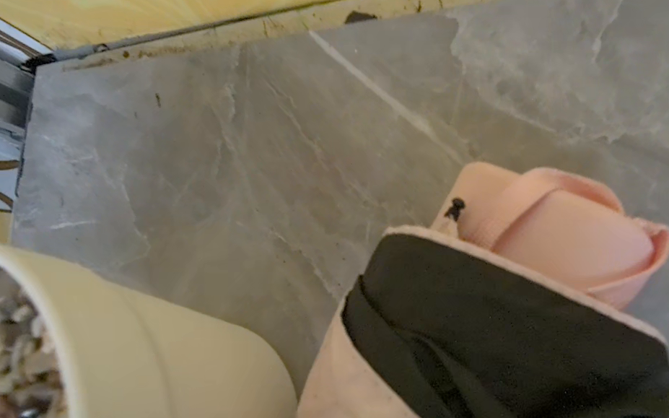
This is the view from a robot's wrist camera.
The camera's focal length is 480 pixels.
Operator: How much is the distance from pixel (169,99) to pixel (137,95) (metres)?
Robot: 0.019 m
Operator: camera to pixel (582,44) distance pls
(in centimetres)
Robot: 14.5 cm
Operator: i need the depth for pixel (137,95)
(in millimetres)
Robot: 230 mm
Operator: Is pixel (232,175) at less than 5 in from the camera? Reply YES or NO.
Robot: NO
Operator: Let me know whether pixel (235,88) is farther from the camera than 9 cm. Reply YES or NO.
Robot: YES
